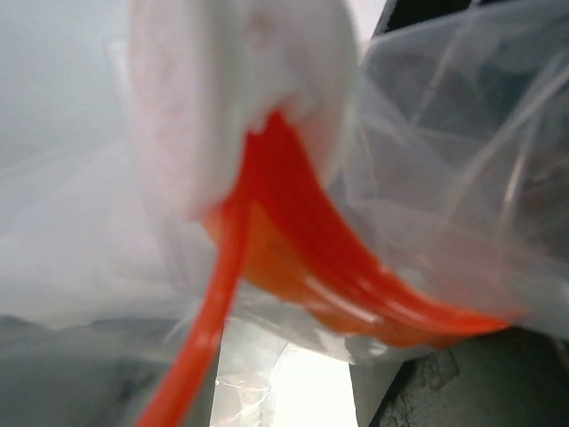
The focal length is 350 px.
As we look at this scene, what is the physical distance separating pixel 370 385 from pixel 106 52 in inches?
5.99

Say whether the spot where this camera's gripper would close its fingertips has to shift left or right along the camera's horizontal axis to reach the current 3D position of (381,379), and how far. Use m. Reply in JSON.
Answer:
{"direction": "right", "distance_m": 0.025}

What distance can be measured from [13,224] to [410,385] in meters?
0.127

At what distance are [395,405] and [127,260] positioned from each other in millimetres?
105

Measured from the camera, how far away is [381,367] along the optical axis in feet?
0.270

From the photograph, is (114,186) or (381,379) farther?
(114,186)

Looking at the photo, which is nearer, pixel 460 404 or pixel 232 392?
pixel 460 404

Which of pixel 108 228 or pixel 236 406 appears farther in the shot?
pixel 236 406

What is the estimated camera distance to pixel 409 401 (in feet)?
0.222

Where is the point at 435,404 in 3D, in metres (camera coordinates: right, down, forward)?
(0.026, 0.033, 0.060)

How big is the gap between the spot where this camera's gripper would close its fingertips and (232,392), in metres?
0.063

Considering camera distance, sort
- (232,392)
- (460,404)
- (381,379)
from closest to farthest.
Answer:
(460,404), (381,379), (232,392)

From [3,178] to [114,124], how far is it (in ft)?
0.135

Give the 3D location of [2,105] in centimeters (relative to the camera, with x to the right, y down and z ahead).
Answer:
(-9.6, -3.7, 11.6)

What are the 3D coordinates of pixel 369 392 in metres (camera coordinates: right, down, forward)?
(0.023, 0.049, 0.094)

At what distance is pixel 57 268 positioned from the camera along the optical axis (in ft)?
0.392

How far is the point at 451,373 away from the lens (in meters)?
0.053

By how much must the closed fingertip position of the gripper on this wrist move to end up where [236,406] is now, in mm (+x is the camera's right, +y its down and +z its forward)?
(-20, 66, 2)

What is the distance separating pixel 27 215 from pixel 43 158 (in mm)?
21

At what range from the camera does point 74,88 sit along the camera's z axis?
12.9 cm

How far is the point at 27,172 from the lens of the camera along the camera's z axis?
117 mm

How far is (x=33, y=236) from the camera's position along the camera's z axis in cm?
11.6

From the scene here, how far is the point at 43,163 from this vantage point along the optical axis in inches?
4.74

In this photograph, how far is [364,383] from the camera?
102 mm

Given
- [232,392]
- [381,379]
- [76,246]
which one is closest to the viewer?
[381,379]

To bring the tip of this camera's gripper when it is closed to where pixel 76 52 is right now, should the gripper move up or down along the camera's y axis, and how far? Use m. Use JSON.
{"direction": "up", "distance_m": 0.080}

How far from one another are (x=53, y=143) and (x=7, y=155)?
0.014m
